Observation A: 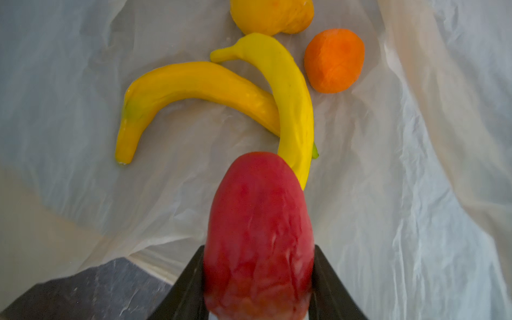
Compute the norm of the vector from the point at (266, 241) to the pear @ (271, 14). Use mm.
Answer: ~174 mm
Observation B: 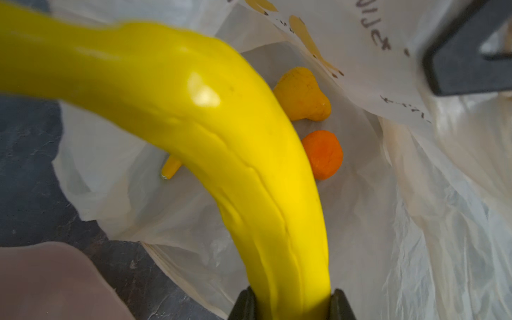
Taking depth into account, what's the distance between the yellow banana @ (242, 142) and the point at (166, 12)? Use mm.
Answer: ~51 mm
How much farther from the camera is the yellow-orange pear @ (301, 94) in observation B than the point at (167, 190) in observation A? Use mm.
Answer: 115 mm
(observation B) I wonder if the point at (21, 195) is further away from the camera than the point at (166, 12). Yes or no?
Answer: Yes
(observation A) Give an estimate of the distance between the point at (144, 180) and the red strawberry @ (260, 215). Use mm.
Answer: ~141 mm
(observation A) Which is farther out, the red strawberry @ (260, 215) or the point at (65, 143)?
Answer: The point at (65, 143)
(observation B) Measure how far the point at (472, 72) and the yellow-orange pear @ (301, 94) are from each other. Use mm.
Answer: ~226 mm
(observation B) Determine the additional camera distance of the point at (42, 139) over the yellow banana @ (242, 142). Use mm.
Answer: ~224 mm
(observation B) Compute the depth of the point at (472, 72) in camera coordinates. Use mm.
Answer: ~68 mm
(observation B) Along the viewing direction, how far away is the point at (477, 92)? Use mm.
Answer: ~70 mm
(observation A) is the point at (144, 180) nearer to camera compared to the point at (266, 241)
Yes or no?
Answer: No
